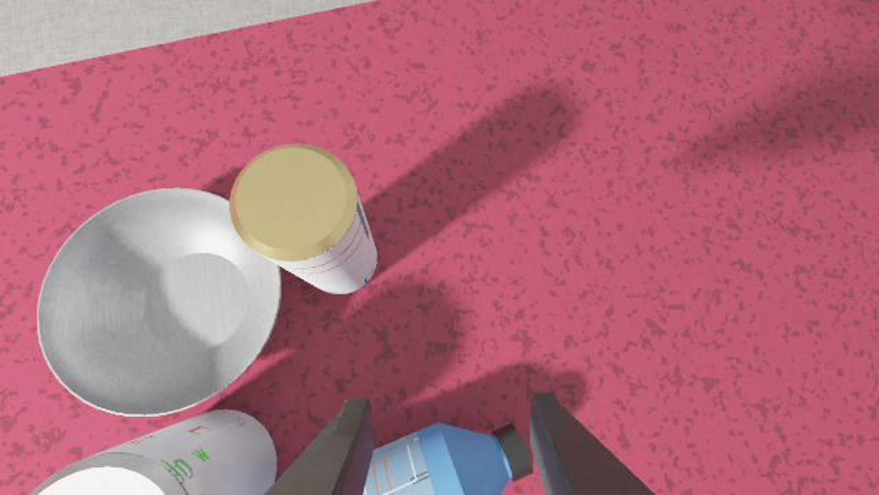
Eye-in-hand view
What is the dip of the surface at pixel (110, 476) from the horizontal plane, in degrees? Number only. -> 0
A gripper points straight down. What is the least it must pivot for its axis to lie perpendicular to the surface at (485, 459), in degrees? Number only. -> 41
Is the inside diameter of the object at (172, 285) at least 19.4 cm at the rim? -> no
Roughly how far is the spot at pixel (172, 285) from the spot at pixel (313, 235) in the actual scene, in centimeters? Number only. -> 18.3
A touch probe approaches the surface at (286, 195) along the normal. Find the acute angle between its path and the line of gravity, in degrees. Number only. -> 0
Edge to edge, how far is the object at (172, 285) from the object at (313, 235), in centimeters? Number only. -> 0.8
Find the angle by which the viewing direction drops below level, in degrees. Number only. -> 76
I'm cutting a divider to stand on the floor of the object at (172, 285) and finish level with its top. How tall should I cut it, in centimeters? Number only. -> 4.1
